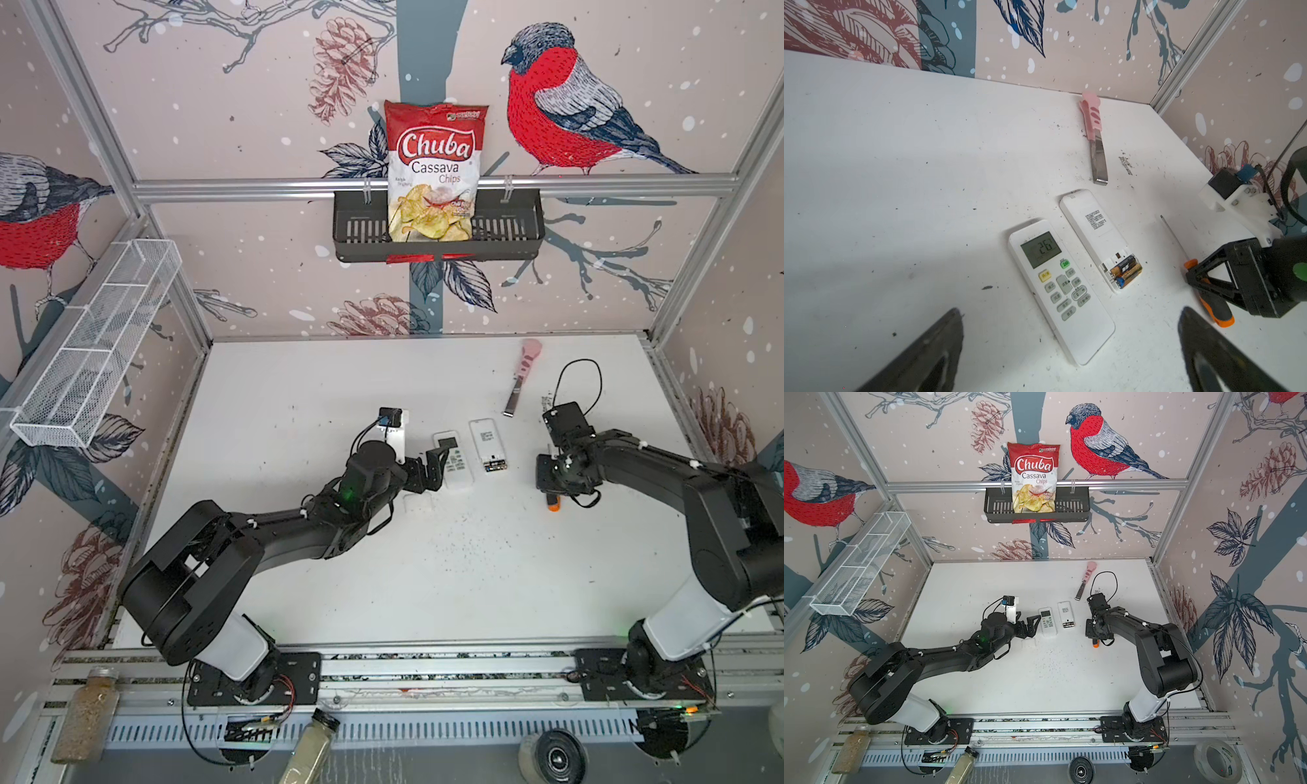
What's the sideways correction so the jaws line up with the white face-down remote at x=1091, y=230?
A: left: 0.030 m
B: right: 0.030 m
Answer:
B: right: 0.030 m
